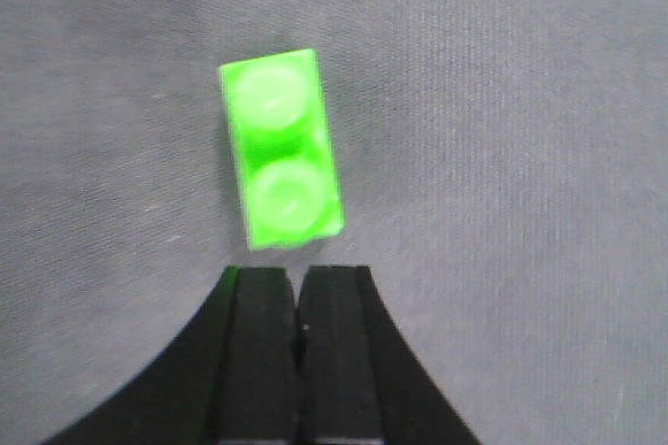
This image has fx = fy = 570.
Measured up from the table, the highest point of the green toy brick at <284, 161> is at 1.9 inches.
